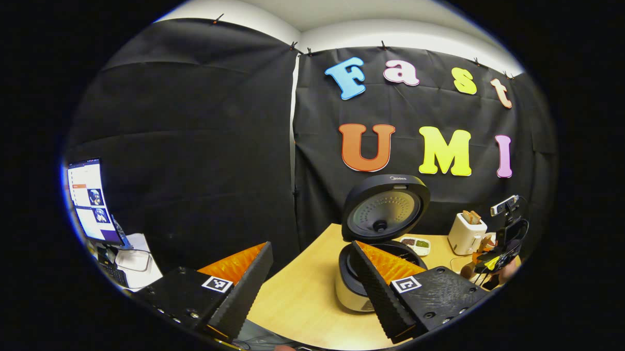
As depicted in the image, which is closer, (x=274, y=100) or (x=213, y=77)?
(x=213, y=77)

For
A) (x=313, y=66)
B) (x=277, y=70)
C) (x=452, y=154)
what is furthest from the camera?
(x=313, y=66)

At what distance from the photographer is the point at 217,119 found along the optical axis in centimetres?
61.1

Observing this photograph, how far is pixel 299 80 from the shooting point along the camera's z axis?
957 millimetres

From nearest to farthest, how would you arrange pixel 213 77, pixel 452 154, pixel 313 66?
pixel 213 77
pixel 452 154
pixel 313 66

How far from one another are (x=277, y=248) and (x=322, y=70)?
54.11 inches

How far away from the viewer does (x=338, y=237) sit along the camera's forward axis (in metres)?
0.740

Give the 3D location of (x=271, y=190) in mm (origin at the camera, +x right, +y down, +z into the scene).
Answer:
(-227, 96, 901)

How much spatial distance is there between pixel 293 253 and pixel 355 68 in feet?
4.924

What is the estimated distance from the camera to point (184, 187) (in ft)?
1.713

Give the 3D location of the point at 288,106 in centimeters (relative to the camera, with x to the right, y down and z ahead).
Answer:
(-14.9, -48.9, 94.0)

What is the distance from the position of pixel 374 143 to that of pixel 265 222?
2.609 ft

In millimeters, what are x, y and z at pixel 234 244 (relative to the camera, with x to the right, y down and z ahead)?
(-400, 402, 709)

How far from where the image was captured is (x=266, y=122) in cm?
83.1

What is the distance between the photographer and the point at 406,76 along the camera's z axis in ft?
2.328

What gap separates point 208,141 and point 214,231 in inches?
18.03

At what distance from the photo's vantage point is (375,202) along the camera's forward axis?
353mm

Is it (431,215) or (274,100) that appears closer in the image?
(431,215)

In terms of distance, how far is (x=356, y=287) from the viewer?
0.838 feet

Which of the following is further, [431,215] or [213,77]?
[431,215]

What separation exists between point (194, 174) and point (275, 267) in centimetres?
82.7

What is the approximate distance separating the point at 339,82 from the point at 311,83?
194mm

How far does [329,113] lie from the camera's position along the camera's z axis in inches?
36.97
